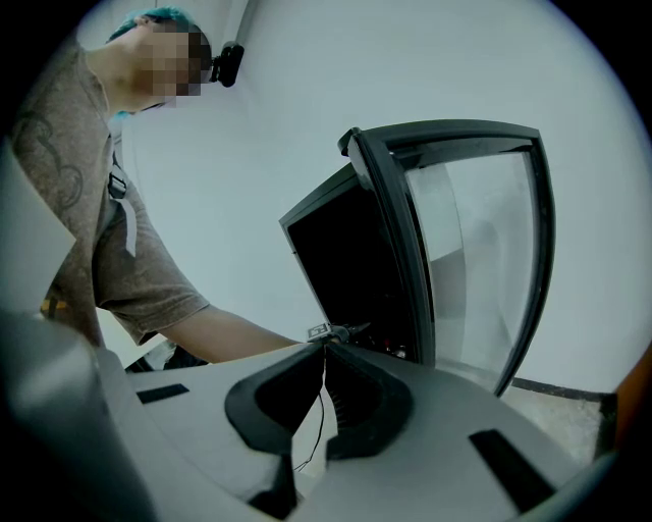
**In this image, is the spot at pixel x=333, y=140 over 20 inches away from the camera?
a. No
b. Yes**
b.

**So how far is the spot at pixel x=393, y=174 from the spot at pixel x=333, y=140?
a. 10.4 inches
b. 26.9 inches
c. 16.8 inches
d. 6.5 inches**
b.

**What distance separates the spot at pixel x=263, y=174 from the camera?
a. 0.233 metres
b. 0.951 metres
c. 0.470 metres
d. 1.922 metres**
b.

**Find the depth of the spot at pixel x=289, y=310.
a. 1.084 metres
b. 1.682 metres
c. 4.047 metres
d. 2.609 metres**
a.

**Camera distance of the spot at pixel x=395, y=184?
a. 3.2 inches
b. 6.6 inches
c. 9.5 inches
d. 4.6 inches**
d.

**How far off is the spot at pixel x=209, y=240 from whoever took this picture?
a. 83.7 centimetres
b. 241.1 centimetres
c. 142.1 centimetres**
a.

